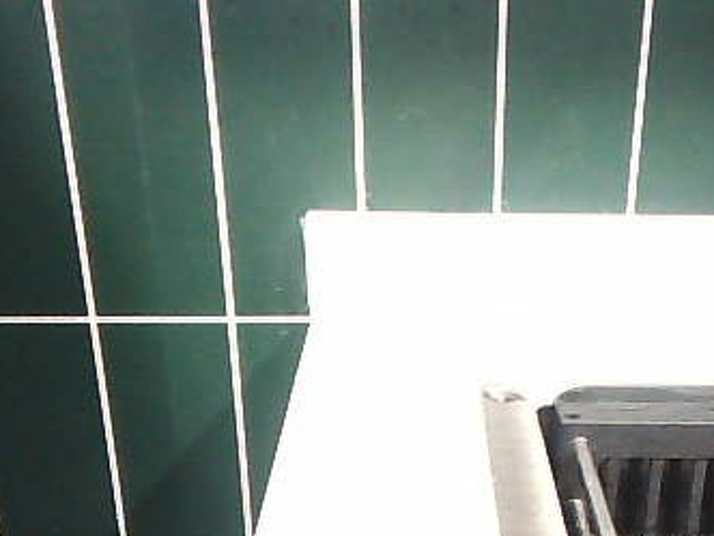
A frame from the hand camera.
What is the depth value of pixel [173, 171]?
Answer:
557 millimeters
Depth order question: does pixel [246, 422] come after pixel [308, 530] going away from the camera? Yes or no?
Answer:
yes
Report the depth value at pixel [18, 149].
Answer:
558 millimeters
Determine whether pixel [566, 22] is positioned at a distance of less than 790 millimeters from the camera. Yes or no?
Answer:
yes
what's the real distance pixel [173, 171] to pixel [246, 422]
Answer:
155 millimeters
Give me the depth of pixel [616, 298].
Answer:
558 millimeters
